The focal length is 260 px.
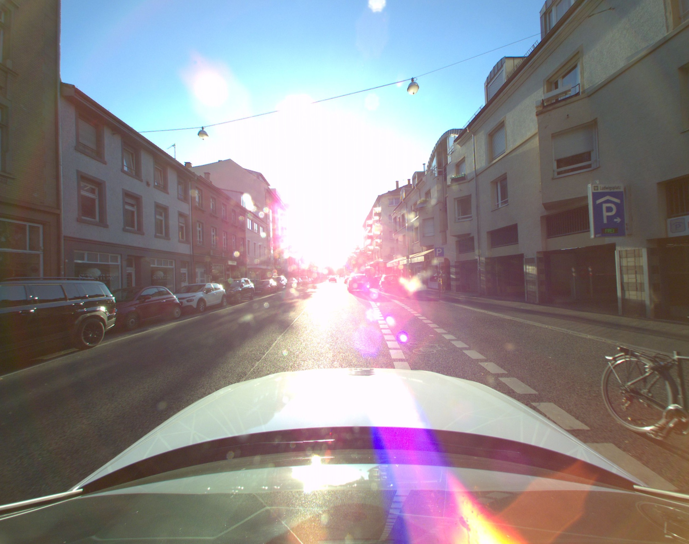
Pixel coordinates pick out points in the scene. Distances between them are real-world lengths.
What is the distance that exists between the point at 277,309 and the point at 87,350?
22.3ft

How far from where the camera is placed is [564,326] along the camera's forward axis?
7.22 meters

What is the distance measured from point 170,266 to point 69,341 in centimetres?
1344

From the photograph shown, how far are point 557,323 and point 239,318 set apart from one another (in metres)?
10.6

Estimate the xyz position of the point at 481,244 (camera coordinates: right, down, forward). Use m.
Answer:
(8.07, -1.58, 15.71)

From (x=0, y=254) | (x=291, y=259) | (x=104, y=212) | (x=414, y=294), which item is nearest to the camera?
(x=0, y=254)

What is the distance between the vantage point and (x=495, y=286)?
15.4m

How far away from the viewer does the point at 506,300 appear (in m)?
12.7

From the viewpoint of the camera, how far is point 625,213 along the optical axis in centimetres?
778

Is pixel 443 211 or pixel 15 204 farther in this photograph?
pixel 443 211

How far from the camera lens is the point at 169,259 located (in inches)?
680

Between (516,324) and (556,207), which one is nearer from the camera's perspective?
(516,324)

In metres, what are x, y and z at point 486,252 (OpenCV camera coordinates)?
(8.13, -1.07, 15.28)

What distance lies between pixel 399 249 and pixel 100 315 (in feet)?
108

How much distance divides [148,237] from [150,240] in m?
0.27

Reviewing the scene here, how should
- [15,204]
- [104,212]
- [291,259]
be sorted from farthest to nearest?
[291,259]
[104,212]
[15,204]

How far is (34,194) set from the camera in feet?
31.6

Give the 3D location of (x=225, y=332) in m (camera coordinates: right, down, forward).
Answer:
(-3.61, 1.78, 7.51)

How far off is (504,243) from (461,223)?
3.83 meters

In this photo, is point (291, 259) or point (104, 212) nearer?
point (104, 212)

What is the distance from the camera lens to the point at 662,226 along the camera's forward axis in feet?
23.4

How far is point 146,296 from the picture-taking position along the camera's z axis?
30.8ft

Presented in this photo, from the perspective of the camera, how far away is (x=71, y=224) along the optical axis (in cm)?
1091
